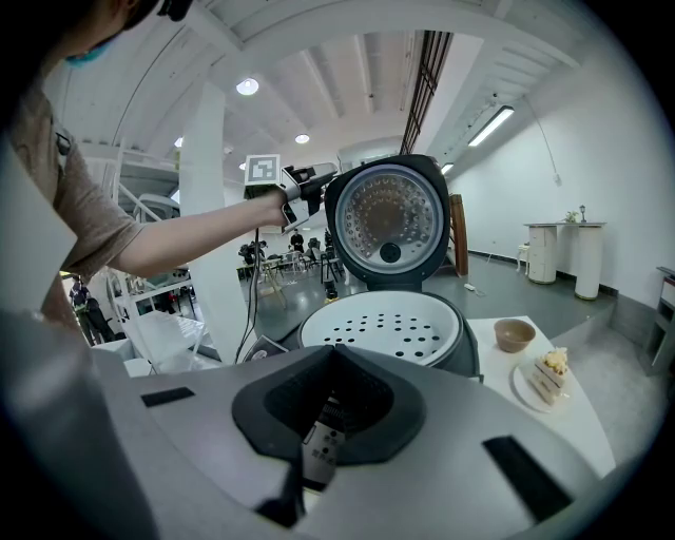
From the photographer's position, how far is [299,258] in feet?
17.95

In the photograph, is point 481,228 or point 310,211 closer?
point 310,211

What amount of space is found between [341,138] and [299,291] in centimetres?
672.3

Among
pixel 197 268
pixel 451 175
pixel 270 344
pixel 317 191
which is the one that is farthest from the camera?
pixel 451 175

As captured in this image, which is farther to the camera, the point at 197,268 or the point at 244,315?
the point at 244,315

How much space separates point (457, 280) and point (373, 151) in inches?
256.33

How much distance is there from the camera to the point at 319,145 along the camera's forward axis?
603.5cm

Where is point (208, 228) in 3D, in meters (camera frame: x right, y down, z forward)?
(-0.226, -0.069, 0.229)

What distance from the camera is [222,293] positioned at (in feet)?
3.06

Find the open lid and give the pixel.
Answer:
(386,220)

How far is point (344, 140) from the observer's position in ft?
19.09

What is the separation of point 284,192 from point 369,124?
794.7 centimetres

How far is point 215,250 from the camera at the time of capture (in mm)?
909

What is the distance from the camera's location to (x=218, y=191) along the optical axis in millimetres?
918

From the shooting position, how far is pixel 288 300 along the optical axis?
266.8cm

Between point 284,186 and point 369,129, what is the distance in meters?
7.87

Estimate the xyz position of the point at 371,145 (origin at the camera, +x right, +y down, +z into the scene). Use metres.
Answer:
(1.454, -5.289, 5.781)

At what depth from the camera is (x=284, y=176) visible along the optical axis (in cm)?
25.6
